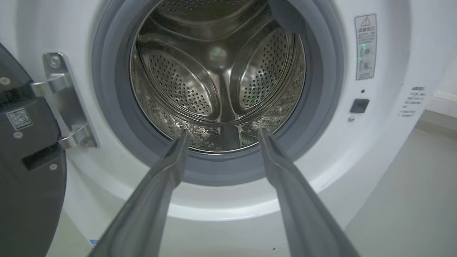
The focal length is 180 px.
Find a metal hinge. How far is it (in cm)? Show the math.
Pixel: (56, 88)
Edges: (42, 57), (74, 145)
Span in pixels = sqrt((74 - 42)**2 + (145 - 57)**2) = 94 px
Physical span ~ 11.9 cm
Depth = focal length * physical span / span in pixels = 180 * 11.9 / 94 = 22.8 cm
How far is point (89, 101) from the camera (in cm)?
24.1
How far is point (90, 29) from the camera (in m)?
0.197
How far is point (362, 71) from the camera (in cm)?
23.2
